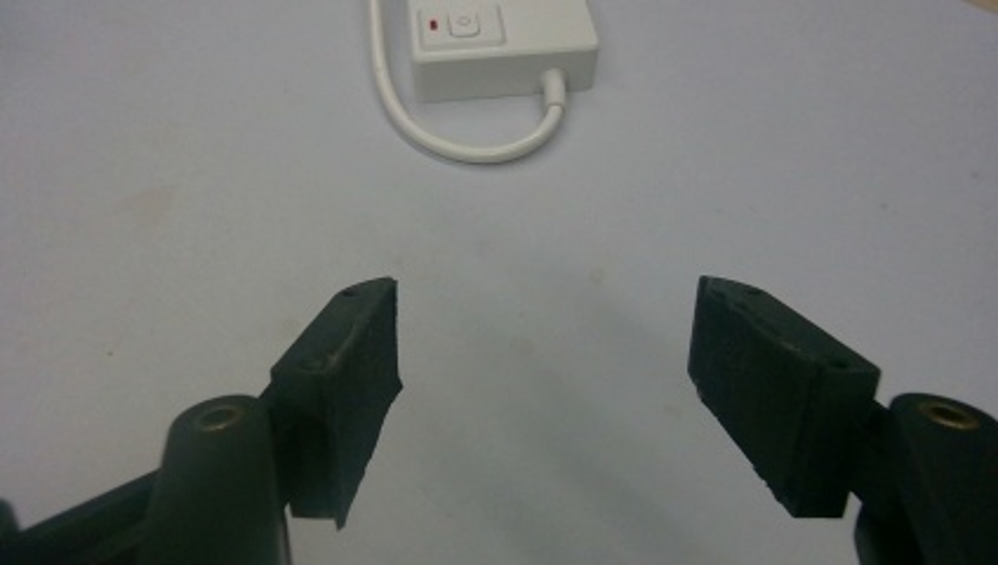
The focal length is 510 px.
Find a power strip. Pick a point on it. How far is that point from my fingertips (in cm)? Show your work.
Where the fingertips would meet: at (538, 311), depth ≈ 11.2 cm
Power strip: at (490, 43), depth ≈ 22.8 cm
Ahead = object depth - fingertip depth = 22.8 - 11.2 = 11.6 cm
Right of the fingertips ≈ -1.2 cm
Down from the fingertips ≈ -11.3 cm
Distance = sqrt(ahead^2 + right^2 + down^2) = sqrt(11.6^2 + (-1.2)^2 + (-11.3)^2) = 16.2 cm
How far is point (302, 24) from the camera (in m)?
0.269
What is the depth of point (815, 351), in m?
0.071
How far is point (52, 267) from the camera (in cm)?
20.1
